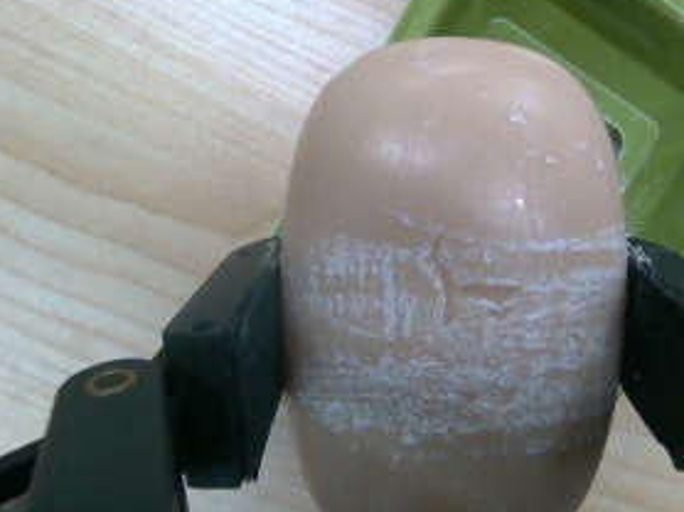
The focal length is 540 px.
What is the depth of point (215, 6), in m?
0.14
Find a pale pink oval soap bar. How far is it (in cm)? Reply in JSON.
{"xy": [451, 227], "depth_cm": 6.6}
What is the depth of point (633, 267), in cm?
8.4
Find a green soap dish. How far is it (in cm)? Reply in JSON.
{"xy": [680, 84], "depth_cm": 13.7}
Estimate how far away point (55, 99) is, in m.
0.14
